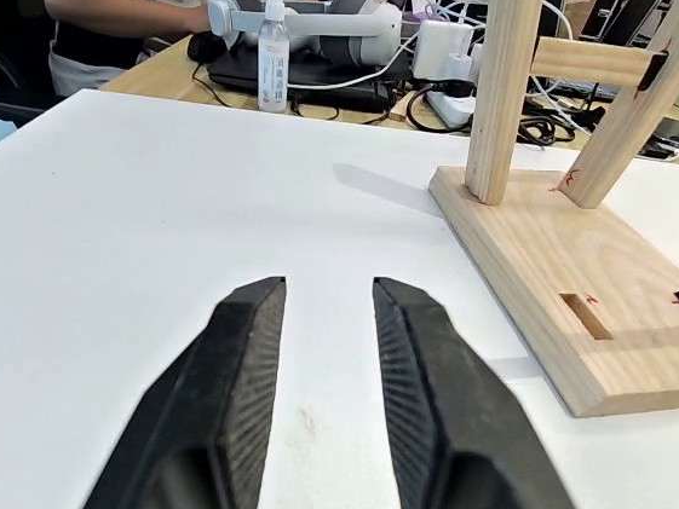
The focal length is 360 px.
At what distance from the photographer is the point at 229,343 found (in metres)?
0.065

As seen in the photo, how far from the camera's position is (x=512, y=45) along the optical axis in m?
0.241

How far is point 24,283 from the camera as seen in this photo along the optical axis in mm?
217

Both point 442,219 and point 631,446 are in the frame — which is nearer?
point 631,446

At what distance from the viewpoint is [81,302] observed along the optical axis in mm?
212

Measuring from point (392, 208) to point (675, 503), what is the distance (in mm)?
258

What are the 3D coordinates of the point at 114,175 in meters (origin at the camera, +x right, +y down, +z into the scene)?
(-0.195, -0.067, 0.318)

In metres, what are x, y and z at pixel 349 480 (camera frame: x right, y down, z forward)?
(0.004, 0.101, 0.159)

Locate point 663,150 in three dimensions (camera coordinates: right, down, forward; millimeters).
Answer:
(461, -146, 540)

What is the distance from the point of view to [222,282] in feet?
0.788

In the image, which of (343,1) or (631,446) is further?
(343,1)

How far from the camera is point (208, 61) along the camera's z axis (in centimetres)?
63.2

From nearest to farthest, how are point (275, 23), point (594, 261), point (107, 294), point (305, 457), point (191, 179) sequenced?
point (305, 457) < point (107, 294) < point (594, 261) < point (191, 179) < point (275, 23)

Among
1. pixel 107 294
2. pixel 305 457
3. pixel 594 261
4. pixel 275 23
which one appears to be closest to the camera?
pixel 305 457

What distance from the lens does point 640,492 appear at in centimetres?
17.1

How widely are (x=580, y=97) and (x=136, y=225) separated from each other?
0.816 metres

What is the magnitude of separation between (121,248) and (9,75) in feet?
2.786

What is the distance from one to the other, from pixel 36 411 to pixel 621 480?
280mm

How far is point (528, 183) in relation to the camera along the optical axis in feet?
1.166

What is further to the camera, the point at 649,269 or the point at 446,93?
the point at 446,93

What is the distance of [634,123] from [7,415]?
0.438 meters

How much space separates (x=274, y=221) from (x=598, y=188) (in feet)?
0.906

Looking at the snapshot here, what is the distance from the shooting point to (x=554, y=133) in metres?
0.566
